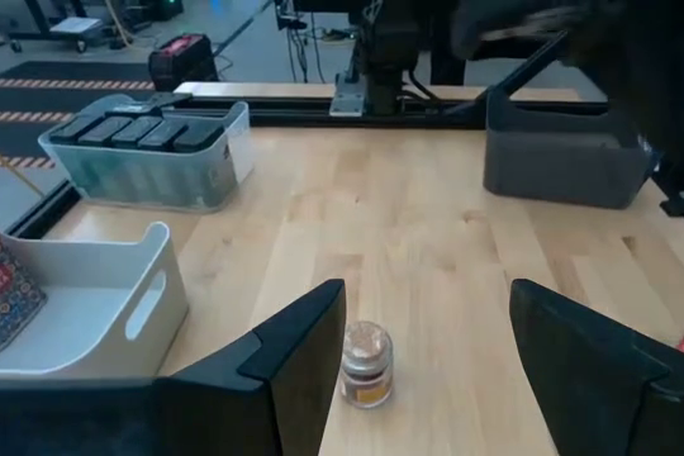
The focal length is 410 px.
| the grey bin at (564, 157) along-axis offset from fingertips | 36.2 cm |
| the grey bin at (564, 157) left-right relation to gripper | right |
